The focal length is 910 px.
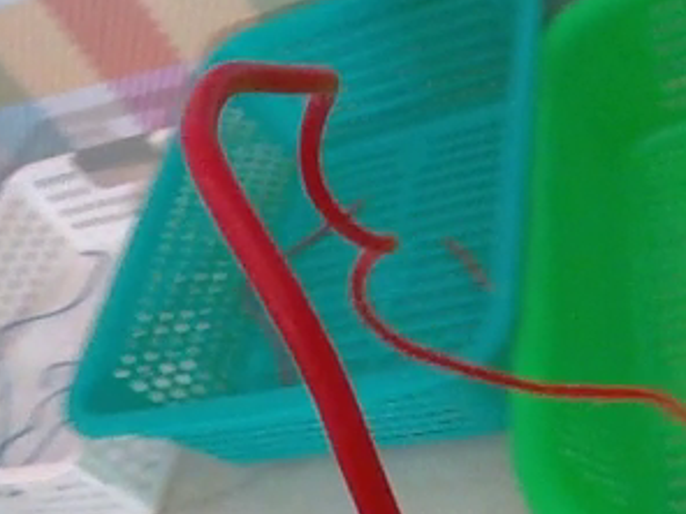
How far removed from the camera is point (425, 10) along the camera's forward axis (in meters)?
0.646

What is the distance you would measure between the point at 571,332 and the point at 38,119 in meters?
0.639

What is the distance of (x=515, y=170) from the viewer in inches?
17.87

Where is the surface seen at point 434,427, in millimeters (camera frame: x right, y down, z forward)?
(48, 90, 472)

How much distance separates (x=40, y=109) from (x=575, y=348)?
2.069ft

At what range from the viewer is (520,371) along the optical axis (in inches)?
15.10

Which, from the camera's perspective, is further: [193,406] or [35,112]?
[35,112]

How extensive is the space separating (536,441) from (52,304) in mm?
515

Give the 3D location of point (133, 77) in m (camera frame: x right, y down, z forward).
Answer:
(-0.175, -0.149, 0.815)

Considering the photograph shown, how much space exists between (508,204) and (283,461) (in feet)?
0.709

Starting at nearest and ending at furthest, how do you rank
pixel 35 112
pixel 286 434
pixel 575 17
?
pixel 286 434 → pixel 575 17 → pixel 35 112

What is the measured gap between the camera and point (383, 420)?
463 millimetres

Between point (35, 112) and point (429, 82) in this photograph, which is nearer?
point (429, 82)

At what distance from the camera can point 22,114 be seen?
897mm

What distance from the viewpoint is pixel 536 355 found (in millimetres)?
386

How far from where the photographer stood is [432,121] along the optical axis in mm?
693

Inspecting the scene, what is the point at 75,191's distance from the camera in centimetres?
77.0

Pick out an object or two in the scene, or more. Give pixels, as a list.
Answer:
- red cable (367, 482)
